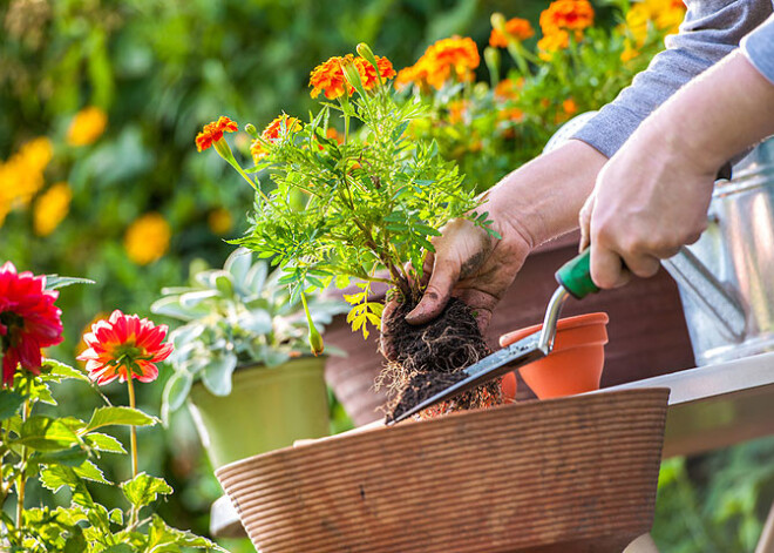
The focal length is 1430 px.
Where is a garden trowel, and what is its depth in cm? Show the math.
Pixel: (579, 290)
Endpoints: (393, 420), (713, 280)
Span in the image = √((713 − 393)² + (420 − 280)²) = 349 px
Physical span ≈ 29.1 cm
Depth = focal length × physical span / span in the image = 1430 × 29.1 / 349 = 119.2 cm
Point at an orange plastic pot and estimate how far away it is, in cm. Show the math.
Pixel: (567, 357)
Endpoints: (527, 384), (606, 329)
Span in the image = √((606 − 527)² + (384 − 329)²) = 96 px
Physical span ≈ 9.3 cm
Depth = focal length × physical span / span in the image = 1430 × 9.3 / 96 = 138.5 cm
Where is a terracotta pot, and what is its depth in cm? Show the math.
Pixel: (525, 307)
Endpoints: (328, 363), (680, 310)
Span in the image = √((680 − 328)² + (363 − 310)²) = 356 px
Physical span ≈ 40.2 cm
Depth = focal length × physical span / span in the image = 1430 × 40.2 / 356 = 161.5 cm
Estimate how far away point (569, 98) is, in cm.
193.2
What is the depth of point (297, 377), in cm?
192.9
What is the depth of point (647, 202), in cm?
115.1
